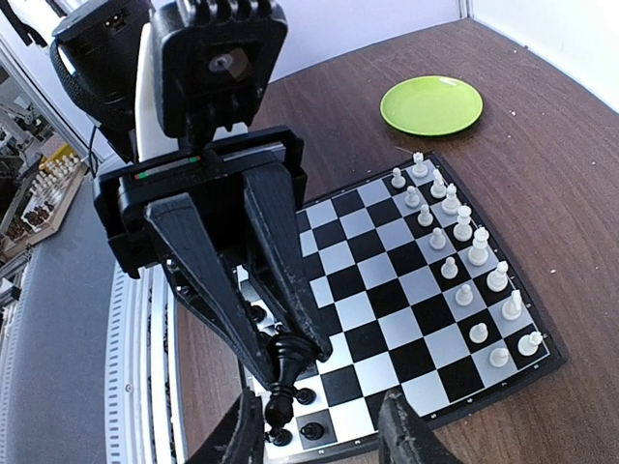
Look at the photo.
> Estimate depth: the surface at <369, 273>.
0.31m.
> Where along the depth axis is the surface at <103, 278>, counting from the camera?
0.46m.
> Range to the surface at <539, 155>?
0.34m.
